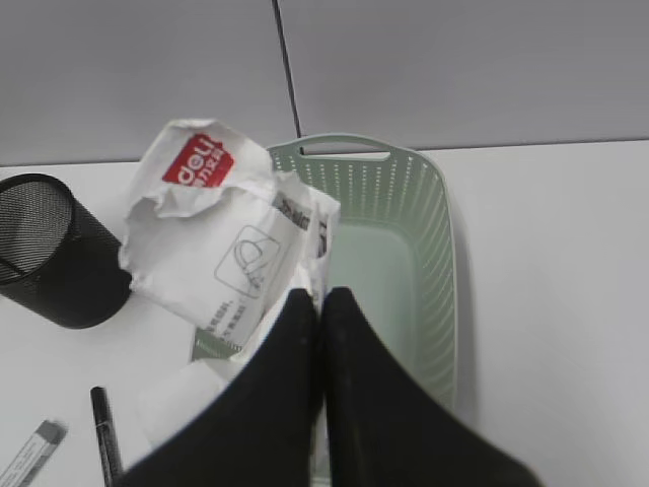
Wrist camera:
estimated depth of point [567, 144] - 42.9 centimetres
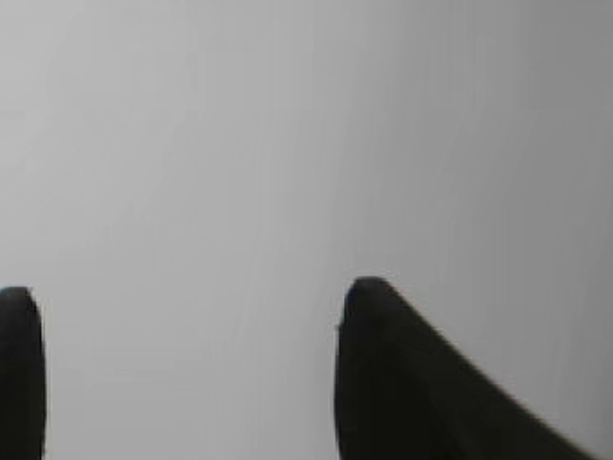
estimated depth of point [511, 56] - 30.9 centimetres
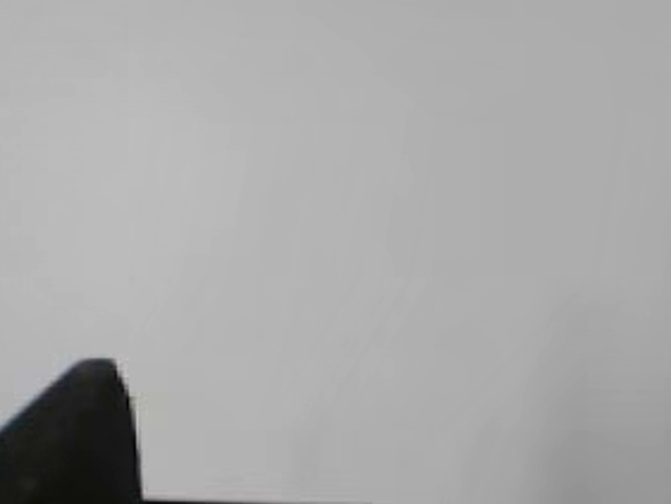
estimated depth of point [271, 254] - 33.9 centimetres
